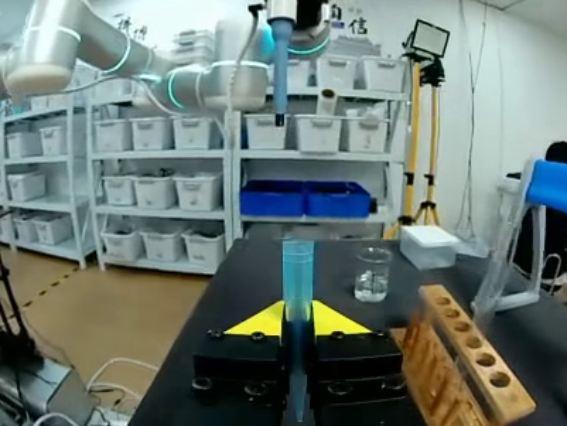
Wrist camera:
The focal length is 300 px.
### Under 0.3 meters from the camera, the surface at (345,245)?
nope

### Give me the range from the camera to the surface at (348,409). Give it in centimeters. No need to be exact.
7 centimeters

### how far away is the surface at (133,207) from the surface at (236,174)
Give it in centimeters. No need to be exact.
86 centimeters

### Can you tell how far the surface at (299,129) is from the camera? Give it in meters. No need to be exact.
1.80 meters

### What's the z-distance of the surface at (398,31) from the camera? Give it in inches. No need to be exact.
83 inches

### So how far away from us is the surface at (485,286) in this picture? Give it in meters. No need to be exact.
0.40 meters

